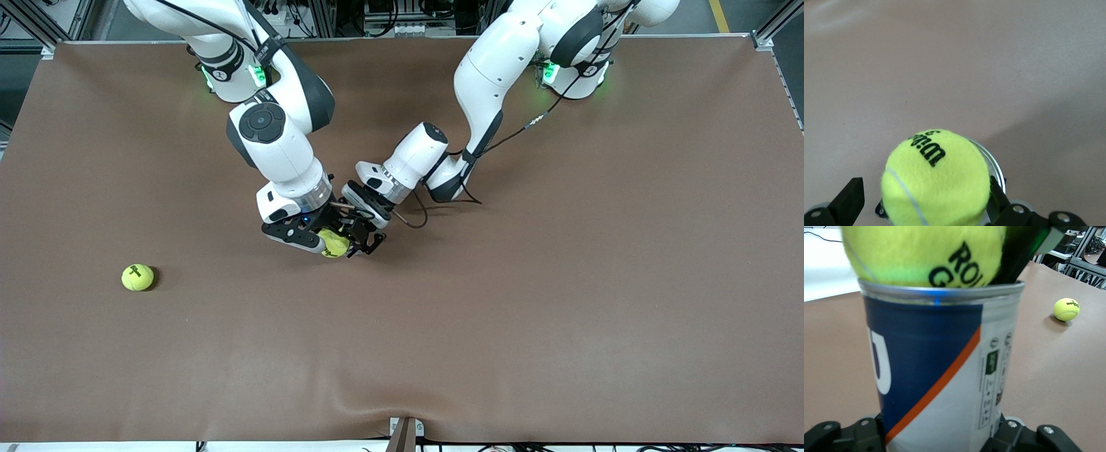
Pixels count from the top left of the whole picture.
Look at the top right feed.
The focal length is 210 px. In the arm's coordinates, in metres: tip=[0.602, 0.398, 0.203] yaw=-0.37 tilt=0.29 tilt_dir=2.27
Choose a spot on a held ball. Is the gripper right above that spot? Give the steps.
Held ball: pixel (936, 181)
Where the gripper would land: (924, 180)
Offset right in the picture ≈ 0.021 m
Offset up in the picture ≈ 0.016 m
Picture right, in the arm's axes = (cos(yaw), sin(yaw)) = (cos(-0.37), sin(-0.37)) = (0.932, -0.362)
Picture up, in the arm's axes = (-sin(yaw), cos(yaw)) = (0.362, 0.932)
Move = offset right × picture right + offset up × picture up = 0.021 × (0.932, -0.362) + 0.016 × (0.362, 0.932) = (0.025, 0.007) m
New position = tip + move = (0.602, 0.398) + (0.025, 0.007) = (0.627, 0.405) m
Length of the move = √(0.025² + 0.007²) = 0.026 m
Lined up (within 0.02 m)? 0.026 ≥ 0.02, so no
